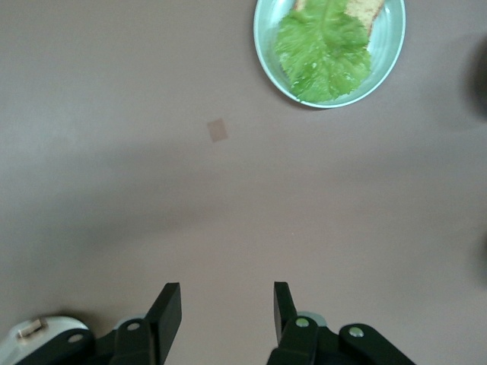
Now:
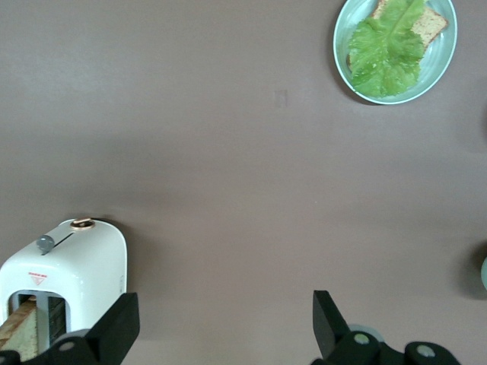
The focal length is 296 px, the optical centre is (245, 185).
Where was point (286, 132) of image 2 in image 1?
[235, 166]
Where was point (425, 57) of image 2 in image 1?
[374, 38]
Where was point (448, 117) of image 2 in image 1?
[420, 99]
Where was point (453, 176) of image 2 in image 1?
[443, 164]
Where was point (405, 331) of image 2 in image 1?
[434, 343]
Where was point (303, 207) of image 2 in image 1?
[279, 242]
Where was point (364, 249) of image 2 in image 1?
[362, 269]
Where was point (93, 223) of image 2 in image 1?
[45, 326]
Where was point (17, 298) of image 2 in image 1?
out of view
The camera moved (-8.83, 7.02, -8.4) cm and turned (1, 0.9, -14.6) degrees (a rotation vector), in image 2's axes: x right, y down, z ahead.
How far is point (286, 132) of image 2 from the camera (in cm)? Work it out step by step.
In image 1: (235, 166)
Lens distortion: small
Corrected for the turn = (235, 166) rotated by (-1, -0.9, 14.6) degrees = (235, 169)
Disparity in x = 235 - 286 = -51 px
Pixels from centre = 235 - 245 = -10 px
Depth = (focal length × move right - pixels from centre × move ahead) / disparity = (296 × (-8.83) - (-10) × (-8.4)) / (-51) = (-2613.68 - 84) / (-51) = -2697.68 / (-51) = 52.9 cm
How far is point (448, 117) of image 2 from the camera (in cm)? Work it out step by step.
In image 1: (420, 99)
Lens distortion: small
Corrected for the turn = (420, 99) rotated by (-1, -0.9, 14.6) degrees = (428, 151)
Disparity in y = 151 - 117 = 34 px
Pixels from centre = 151 - 185 = -34 px
Depth = (focal length × move down - pixels from centre × move ahead) / disparity = (296 × 7.02 - (-34) × (-8.4)) / 34 = (2077.92 - 285.6) / 34 = 1792.32 / 34 = 52.7 cm
